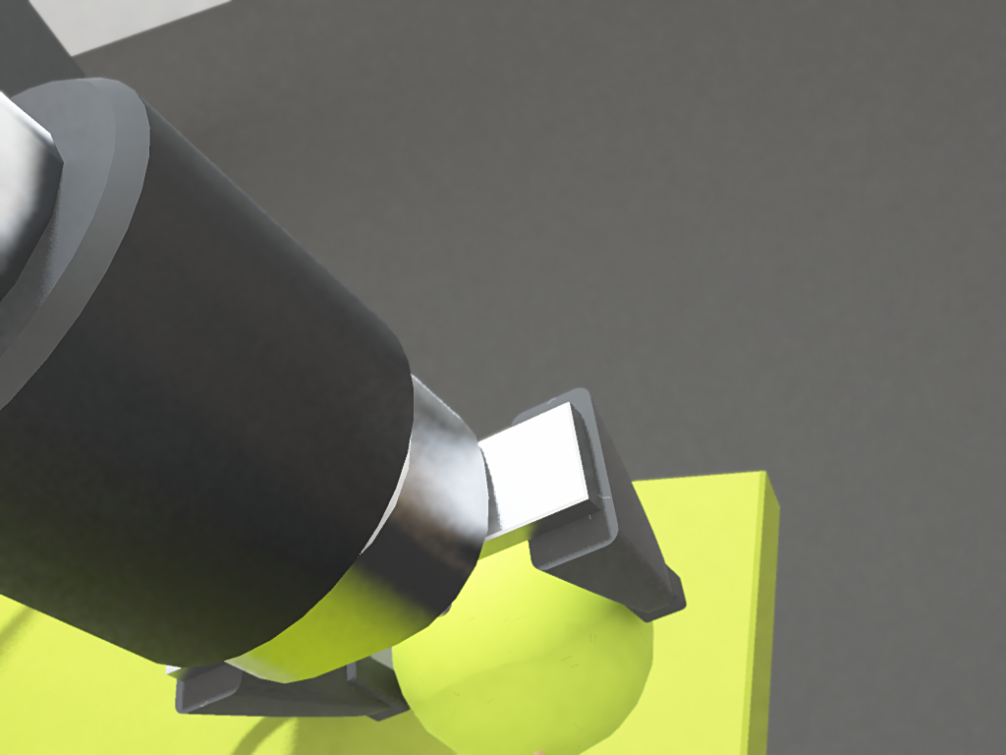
The point at <854, 693> or the point at <811, 286>, farther from camera? Answer: the point at <811, 286>
Need depth of the point at <611, 551> from the camera. Give it in meters. Answer: approx. 0.200 meters
Give me the depth of the point at <322, 107>. Give it in meters. Answer: approx. 2.770 meters
Is the point at <598, 751> nearer the camera than the point at <547, 655>, or is it the reverse? Answer: the point at <547, 655>
